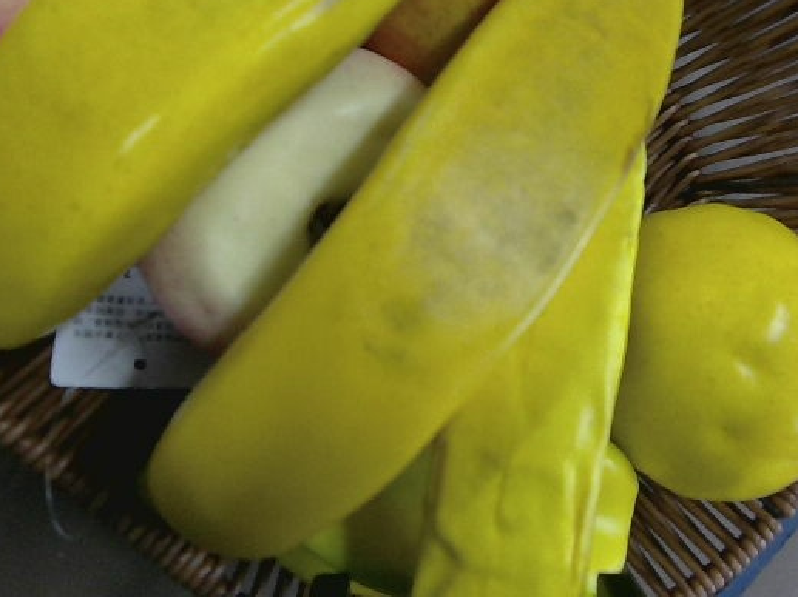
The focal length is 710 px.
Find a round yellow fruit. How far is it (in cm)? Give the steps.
Position in the image: (733, 395)
Edge pixels: (718, 499), (758, 214)
Span in the image = sqrt((758 - 718)^2 + (499 - 214)^2) = 288 px
Physical span ≈ 7.2 cm
Depth = focal length * physical span / span in the image = 710 * 7.2 / 288 = 17.8 cm
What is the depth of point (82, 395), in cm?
18.5
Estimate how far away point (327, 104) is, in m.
0.141
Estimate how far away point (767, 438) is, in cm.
16.4
